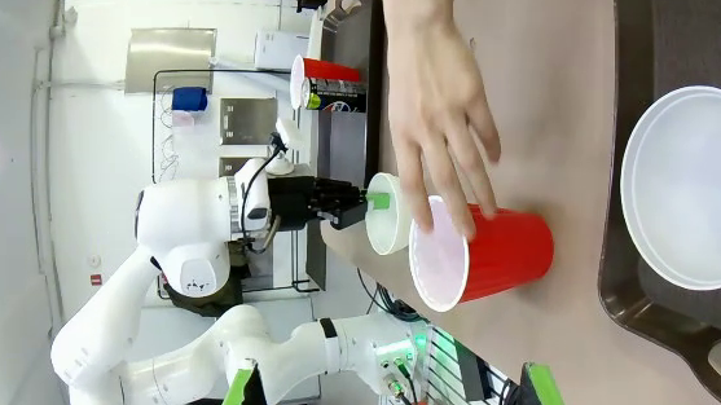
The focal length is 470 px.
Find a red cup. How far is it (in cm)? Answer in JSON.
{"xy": [510, 254], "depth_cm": 37.9}
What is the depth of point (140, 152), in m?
3.31
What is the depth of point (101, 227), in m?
3.29
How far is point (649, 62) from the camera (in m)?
0.28
